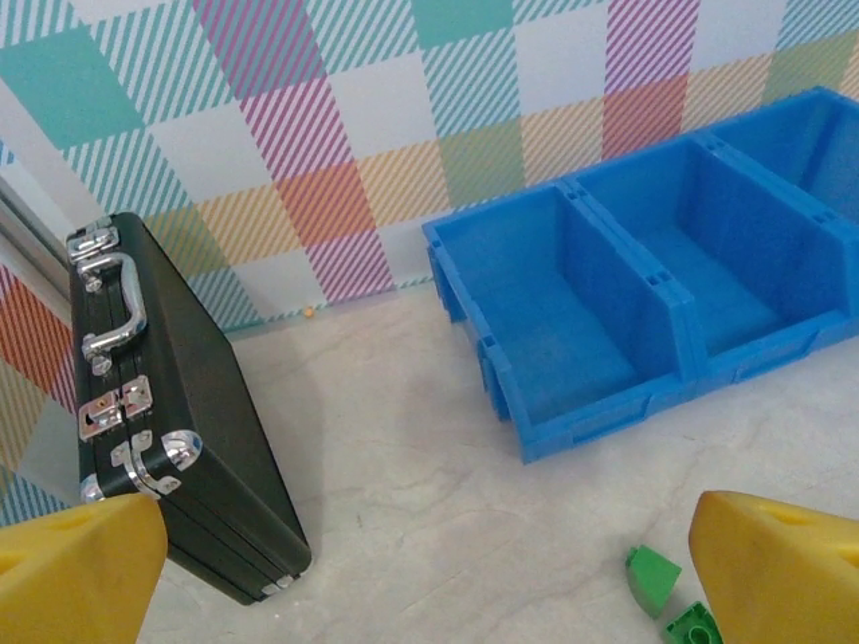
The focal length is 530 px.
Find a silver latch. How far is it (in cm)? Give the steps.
Pixel: (99, 415)
Edge pixels: (80, 425), (149, 390)
Span in pixels = √((149 - 80)² + (425 - 390)²) = 77 px
True span ≈ 4.1 cm
Depth = focal length × true span / span in pixels = 530 × 4.1 / 77 = 28.2 cm
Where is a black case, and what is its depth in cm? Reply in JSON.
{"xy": [168, 421], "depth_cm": 28.8}
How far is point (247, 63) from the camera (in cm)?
46.2
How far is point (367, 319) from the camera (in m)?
0.619
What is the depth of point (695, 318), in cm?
40.6
